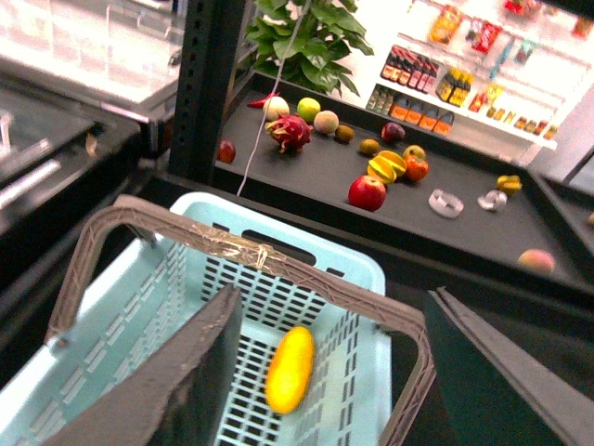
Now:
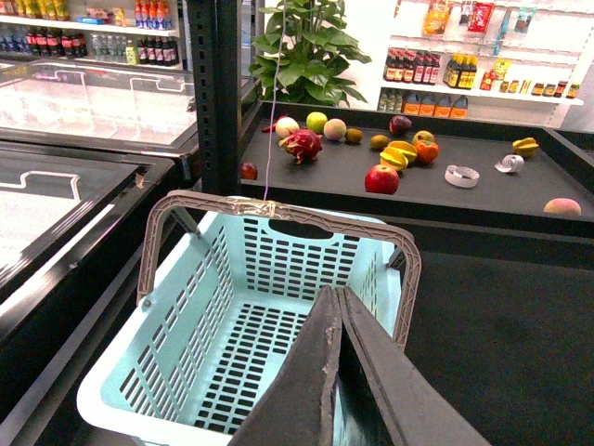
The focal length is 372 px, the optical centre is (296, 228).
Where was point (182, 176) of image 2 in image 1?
[147, 145]
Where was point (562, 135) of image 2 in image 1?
[547, 182]
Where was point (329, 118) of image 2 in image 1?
[322, 108]
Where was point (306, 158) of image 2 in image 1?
[291, 148]
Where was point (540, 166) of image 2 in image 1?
[518, 208]
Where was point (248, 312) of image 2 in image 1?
hidden
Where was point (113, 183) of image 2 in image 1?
[57, 138]
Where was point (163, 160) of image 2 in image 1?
[127, 122]
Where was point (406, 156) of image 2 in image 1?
[395, 170]
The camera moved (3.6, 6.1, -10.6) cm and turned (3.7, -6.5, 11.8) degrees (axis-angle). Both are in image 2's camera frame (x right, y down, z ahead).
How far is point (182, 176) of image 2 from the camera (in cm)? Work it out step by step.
Same point in image 1: (147, 145)
Lens distortion: small
Without the rotation = (147, 145) rotated by (-3.7, 6.5, -11.8) degrees = (184, 199)
Parallax in y = 199 - 176 = 23 px
Pixels from centre = 199 - 228 = -29 px
Depth = (focal length × move down - pixels from centre × move ahead) / parallax = (372 × 6.1 - (-29) × (-10.6)) / 23 = (2269.2 - 307.4) / 23 = 1961.8 / 23 = 85.3 cm
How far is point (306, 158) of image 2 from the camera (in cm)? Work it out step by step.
Same point in image 1: (291, 148)
Lens distortion: small
Without the rotation = (291, 148) rotated by (-3.7, 6.5, -11.8) degrees = (319, 171)
Parallax in x = 319 - 306 = 13 px
Pixels from centre = 319 - 296 = 23 px
Depth = (focal length × move right - pixels from centre × move ahead) / parallax = (372 × 3.6 - 23 × (-10.6)) / 13 = (1339.2 - (-243.8)) / 13 = 1583 / 13 = 121.8 cm
